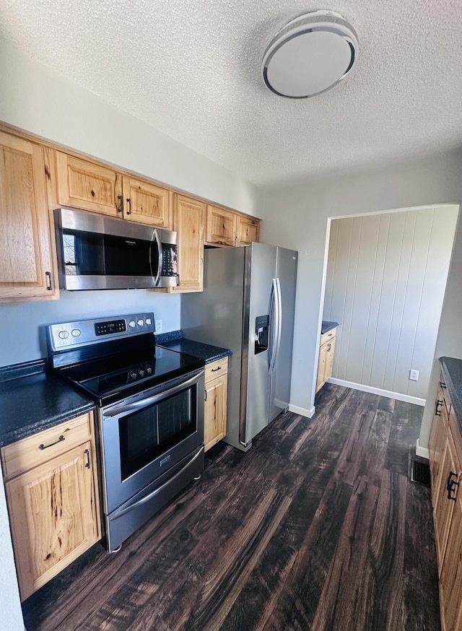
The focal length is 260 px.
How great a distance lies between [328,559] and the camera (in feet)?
4.84

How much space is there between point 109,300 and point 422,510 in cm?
270

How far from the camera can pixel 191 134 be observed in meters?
1.79

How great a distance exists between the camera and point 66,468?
1.27 metres

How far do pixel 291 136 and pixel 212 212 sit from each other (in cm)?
86

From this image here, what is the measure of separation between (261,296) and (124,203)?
124cm

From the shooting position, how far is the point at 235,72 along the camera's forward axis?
122cm

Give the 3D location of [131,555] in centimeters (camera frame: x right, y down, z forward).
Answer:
(-57, 137, 148)

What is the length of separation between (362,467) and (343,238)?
278 cm

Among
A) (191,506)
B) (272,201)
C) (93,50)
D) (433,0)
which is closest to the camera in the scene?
(433,0)

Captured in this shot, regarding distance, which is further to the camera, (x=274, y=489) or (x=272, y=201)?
(x=272, y=201)

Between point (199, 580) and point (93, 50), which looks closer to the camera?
point (93, 50)

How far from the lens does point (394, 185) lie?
7.20 feet

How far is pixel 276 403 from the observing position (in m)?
2.74

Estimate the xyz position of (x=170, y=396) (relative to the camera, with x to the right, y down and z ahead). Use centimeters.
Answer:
(-39, 53, 168)

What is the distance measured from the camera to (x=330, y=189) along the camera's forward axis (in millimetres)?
2527

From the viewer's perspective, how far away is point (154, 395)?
1.56 meters

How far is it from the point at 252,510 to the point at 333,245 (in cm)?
329

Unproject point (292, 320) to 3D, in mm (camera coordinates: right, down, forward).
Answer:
(670, 59, 2816)

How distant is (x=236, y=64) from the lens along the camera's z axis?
118cm

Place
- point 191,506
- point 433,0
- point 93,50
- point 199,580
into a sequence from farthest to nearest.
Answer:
point 191,506, point 199,580, point 93,50, point 433,0

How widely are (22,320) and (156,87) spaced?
1.50 metres

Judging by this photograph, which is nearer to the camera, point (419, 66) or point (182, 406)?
point (419, 66)
